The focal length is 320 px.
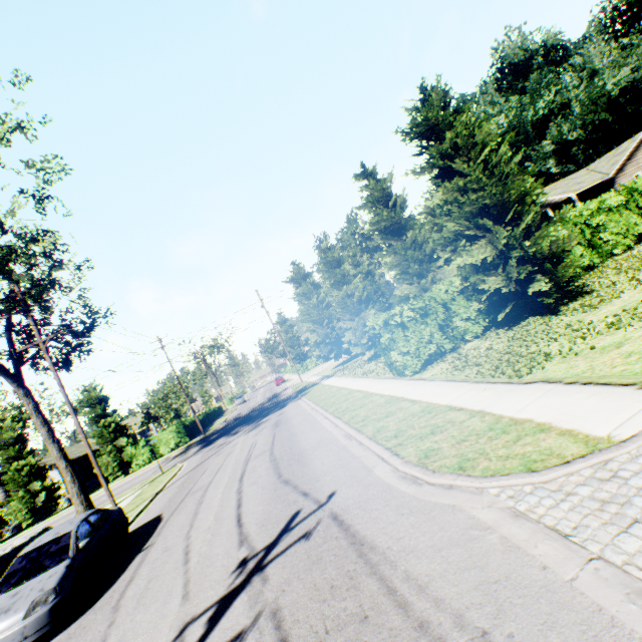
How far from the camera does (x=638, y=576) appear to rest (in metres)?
2.53

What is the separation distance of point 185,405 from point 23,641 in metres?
63.0

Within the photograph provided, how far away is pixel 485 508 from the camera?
4055 mm

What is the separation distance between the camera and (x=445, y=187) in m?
11.8

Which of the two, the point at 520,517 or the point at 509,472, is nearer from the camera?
the point at 520,517

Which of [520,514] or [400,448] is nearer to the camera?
[520,514]

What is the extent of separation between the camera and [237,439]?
66.2 ft

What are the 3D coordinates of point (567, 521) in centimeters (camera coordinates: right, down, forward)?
(254, 206, 330)

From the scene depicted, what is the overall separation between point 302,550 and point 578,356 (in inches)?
270

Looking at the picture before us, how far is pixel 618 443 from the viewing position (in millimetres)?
3857

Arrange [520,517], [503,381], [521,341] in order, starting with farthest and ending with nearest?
1. [521,341]
2. [503,381]
3. [520,517]

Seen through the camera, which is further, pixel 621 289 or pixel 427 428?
pixel 621 289

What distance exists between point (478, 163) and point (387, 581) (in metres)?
13.2

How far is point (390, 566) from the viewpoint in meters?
3.91

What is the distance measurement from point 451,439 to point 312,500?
315 cm

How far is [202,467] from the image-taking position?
55.3 ft

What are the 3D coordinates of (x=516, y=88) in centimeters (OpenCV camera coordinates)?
(3533, -4205, 5812)

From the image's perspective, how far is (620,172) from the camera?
29141 mm

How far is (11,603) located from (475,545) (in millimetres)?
9406

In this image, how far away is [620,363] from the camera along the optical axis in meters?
5.85

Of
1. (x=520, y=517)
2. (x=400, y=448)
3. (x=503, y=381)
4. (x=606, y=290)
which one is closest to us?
(x=520, y=517)

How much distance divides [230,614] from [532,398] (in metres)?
6.07

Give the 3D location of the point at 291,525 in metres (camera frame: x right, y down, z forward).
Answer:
(-0.57, 3.93, 6.18)
